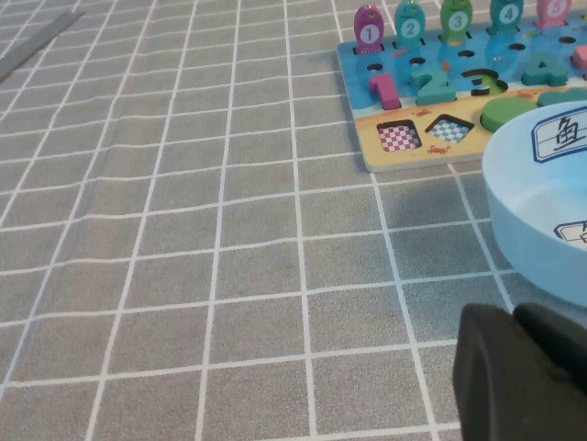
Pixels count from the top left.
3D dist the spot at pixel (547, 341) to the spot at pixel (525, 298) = 195 millimetres.
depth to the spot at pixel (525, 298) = 278 millimetres.
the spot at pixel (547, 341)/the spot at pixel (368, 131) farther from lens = The spot at pixel (368, 131).
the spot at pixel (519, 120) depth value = 310 millimetres.
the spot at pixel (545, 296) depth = 277 millimetres.
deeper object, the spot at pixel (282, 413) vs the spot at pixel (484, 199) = The spot at pixel (484, 199).
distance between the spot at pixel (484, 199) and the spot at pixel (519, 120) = 52 millimetres.
